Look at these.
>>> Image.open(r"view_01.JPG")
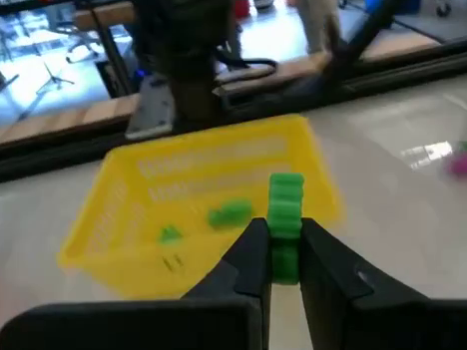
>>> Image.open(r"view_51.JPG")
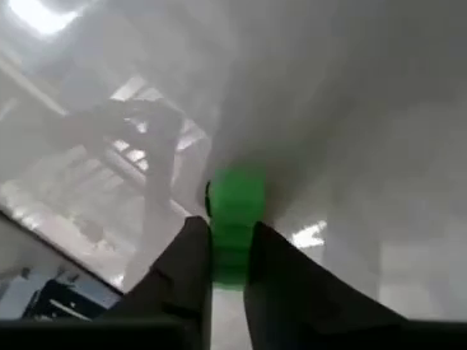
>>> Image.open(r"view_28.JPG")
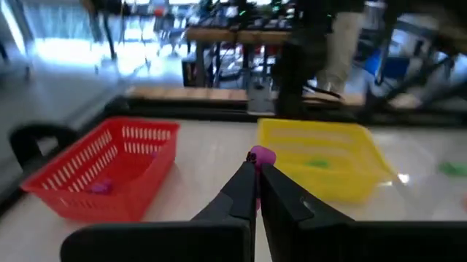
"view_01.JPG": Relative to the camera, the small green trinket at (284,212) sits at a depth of 0.098m.
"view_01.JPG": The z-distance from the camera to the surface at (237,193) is 0.286m.
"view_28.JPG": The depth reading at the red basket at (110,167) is 0.339m.
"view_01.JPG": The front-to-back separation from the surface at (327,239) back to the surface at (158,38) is 0.229m.
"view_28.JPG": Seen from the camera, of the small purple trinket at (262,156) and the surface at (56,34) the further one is the surface at (56,34).
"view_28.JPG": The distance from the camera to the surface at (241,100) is 0.528m.
